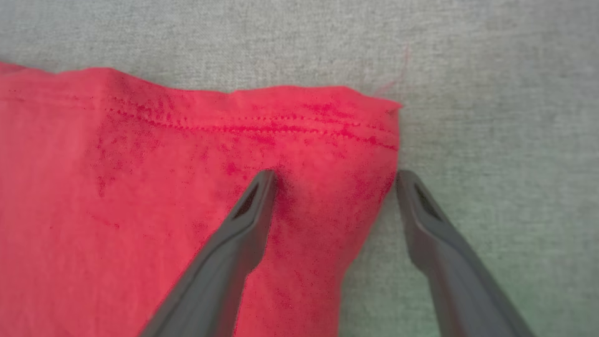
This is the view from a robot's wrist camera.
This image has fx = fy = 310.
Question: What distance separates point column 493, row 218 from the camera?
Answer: approx. 102 mm

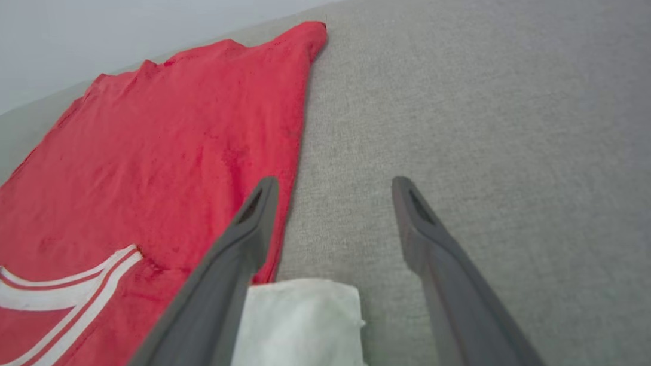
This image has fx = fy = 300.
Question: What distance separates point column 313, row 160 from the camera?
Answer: approx. 204 mm

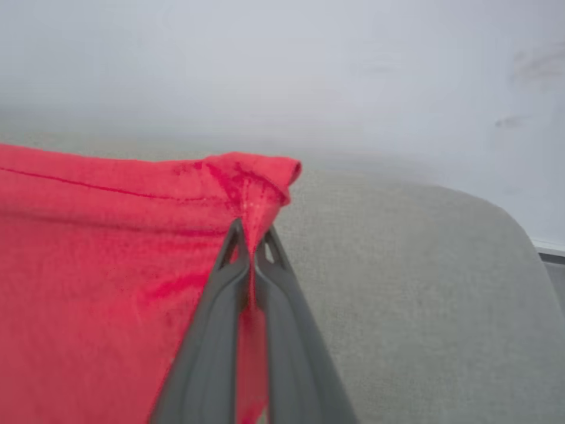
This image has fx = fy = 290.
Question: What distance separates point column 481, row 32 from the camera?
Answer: approx. 359 mm

